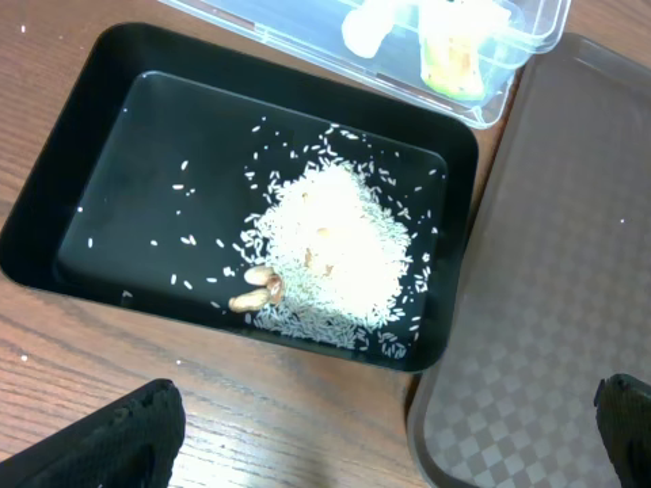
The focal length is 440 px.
Query: What left-right and up-down translation of the end effector aligns it with the black tray at (171, 99), leaving depth alone?
A) right 161 millimetres, up 26 millimetres B) left 161 millimetres, up 26 millimetres C) left 161 millimetres, down 26 millimetres D) right 161 millimetres, down 26 millimetres
Result: B) left 161 millimetres, up 26 millimetres
Query: How far into the scene is the black tray at (171, 99), counting from the camera?
A) 326 millimetres B) 48 millimetres C) 172 millimetres D) 91 millimetres
Result: A) 326 millimetres
